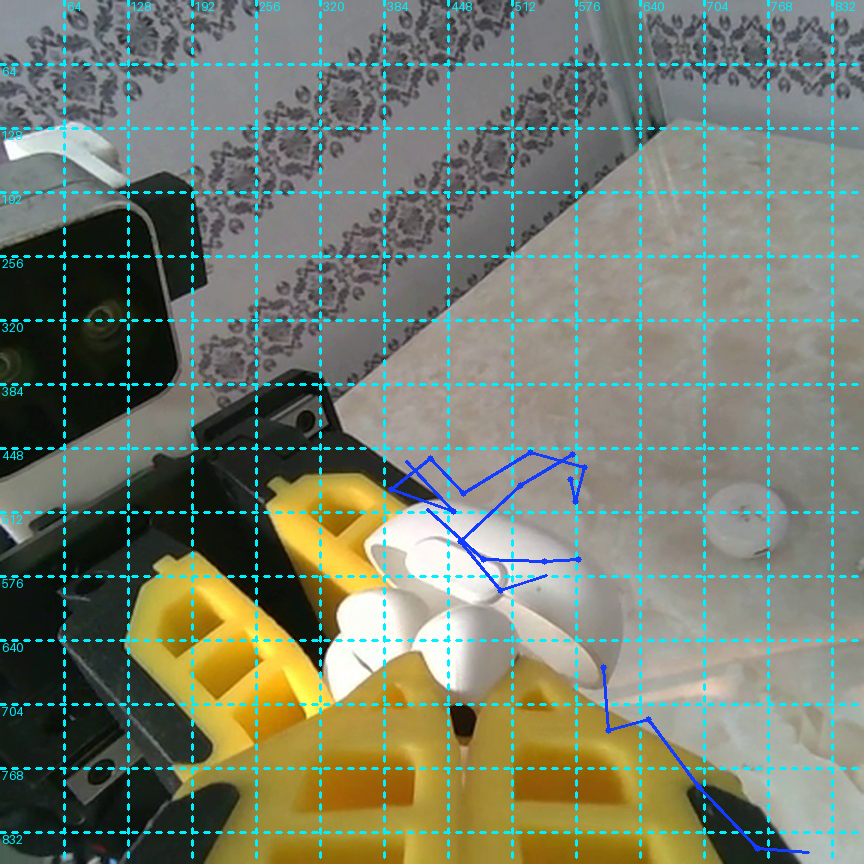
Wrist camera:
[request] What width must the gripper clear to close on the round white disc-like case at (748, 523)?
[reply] Somewhere near 5.0 centimeters.
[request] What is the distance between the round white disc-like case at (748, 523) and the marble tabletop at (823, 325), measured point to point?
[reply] About 18.9 centimeters.
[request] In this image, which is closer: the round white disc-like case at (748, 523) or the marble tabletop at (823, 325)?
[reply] The round white disc-like case is nearer.
